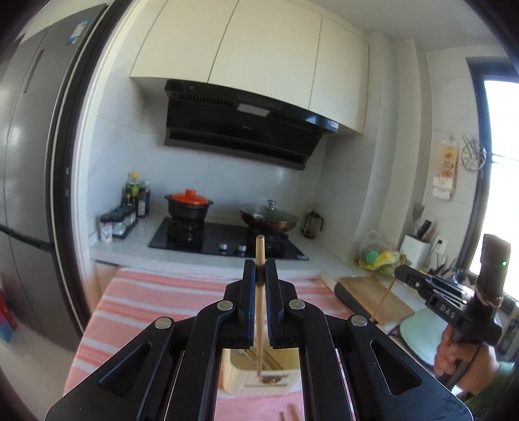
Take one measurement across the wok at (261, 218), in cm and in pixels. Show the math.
True size ≈ 25.2 cm
Opposite edges: (245, 222), (290, 213)
Apparent size = √((290 - 245)² + (222 - 213)²) = 46 px
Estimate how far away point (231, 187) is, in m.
1.25
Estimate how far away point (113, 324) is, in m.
0.37
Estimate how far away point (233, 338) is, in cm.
6.4
